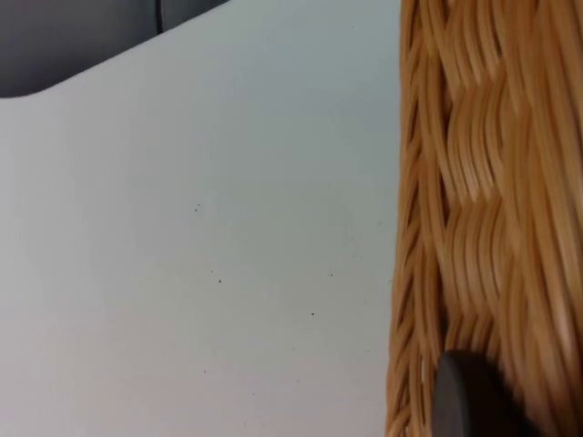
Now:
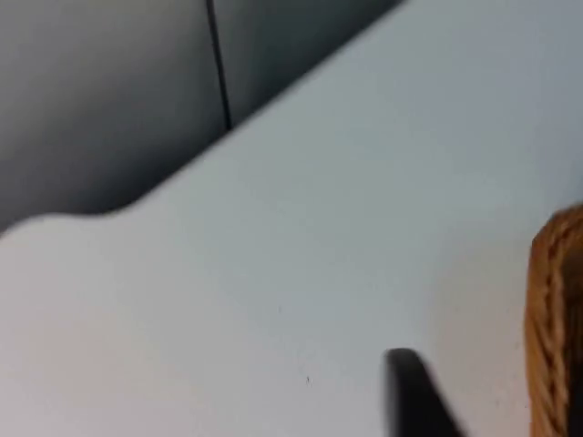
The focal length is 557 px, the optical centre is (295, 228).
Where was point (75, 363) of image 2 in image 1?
out of view
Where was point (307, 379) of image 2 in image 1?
[217, 297]
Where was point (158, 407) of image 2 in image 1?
[49, 318]
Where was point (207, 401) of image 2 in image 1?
[105, 315]
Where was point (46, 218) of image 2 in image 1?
out of view
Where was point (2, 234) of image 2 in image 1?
out of view
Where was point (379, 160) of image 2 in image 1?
[308, 82]
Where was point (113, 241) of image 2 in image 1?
[11, 139]
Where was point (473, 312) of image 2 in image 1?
[391, 241]
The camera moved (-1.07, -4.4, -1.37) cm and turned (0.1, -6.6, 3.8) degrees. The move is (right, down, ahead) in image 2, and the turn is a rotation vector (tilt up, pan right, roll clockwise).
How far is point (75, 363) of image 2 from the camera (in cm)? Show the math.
In image 1: out of view, so can't triangulate
Depth by eye ≈ 30.0 cm
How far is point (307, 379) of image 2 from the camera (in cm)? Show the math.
In image 1: (217, 297)
Lens distortion: small
Without the rotation = (217, 297) rotated by (-0.1, 6.6, -3.8) degrees = (286, 300)
Disparity in y = 300 - 379 = -79 px
Pixels from centre = 300 - 228 = 72 px
Depth = (focal length × move down - pixels from centre × move ahead) / disparity = (557 × (-4.4) - 72 × (-1.37)) / (-79) = (-2450.8 - (-98.64)) / (-79) = -2352.16 / (-79) = 29.8 cm
